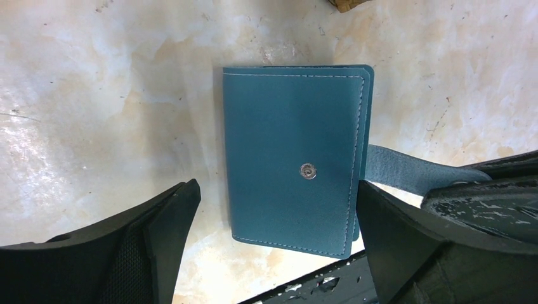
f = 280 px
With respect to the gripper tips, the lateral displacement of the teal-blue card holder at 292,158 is 1 centimetre to the right.
